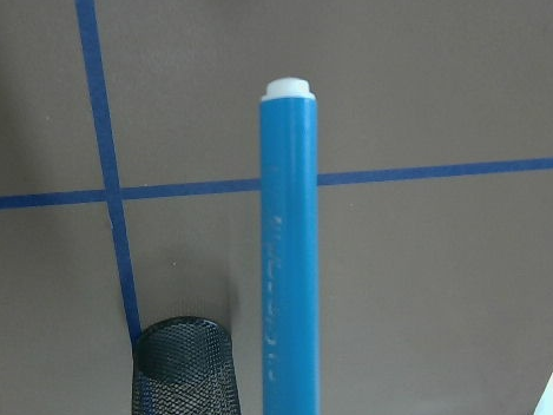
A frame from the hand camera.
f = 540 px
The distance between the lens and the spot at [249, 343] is 0.462 metres.
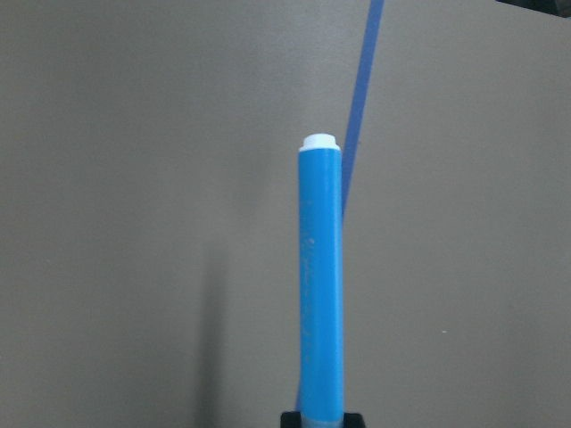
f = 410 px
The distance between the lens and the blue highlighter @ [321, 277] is 0.133 metres.
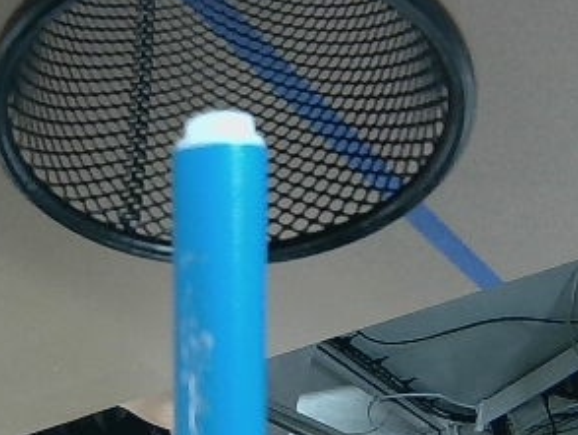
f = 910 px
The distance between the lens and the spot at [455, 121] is 0.180 metres.
